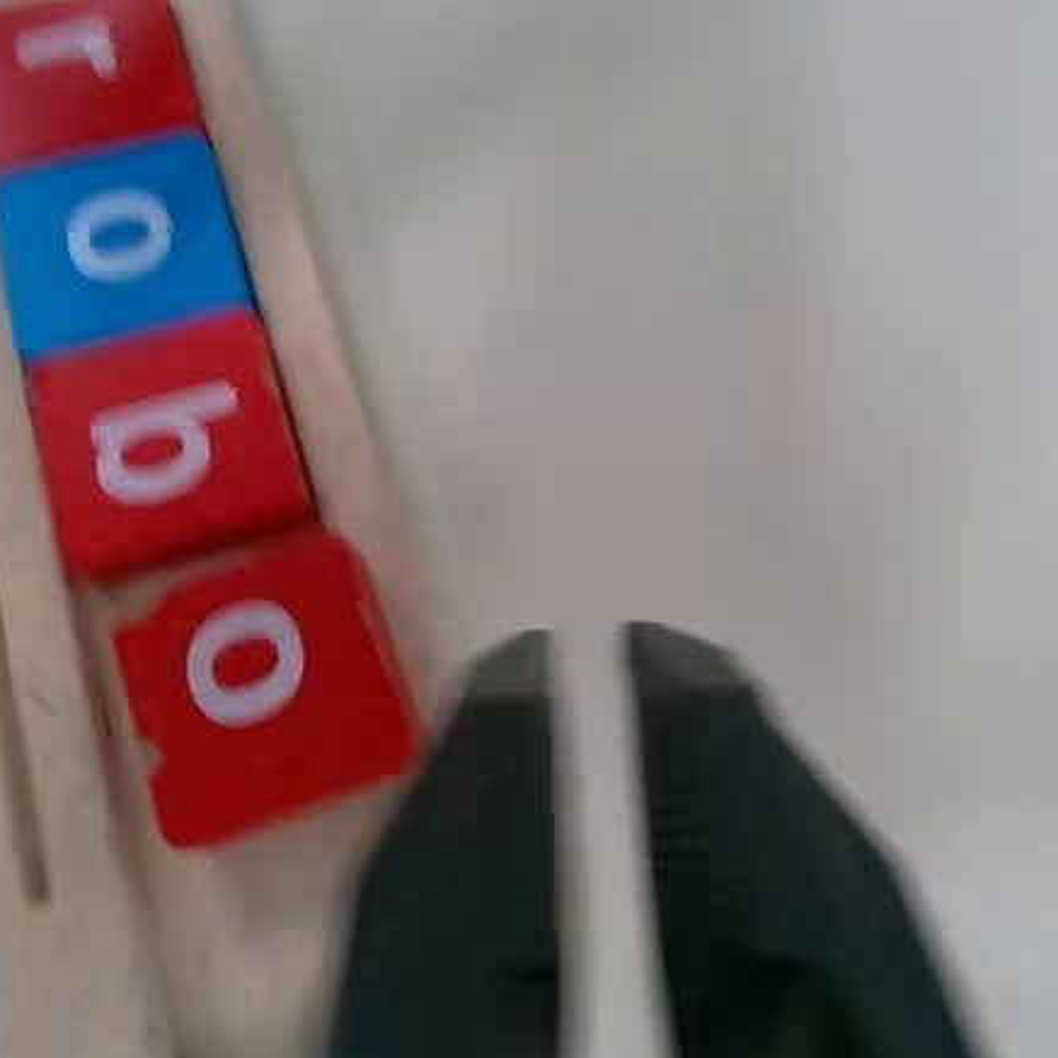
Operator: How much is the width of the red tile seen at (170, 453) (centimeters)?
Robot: 3.2 centimetres wide.
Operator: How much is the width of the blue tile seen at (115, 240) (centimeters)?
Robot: 3.2 centimetres wide.
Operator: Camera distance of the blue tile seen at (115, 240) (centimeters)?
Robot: Depth: 13.7 centimetres.
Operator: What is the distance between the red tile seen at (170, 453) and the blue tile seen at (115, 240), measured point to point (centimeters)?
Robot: Looks like 3.6 centimetres.
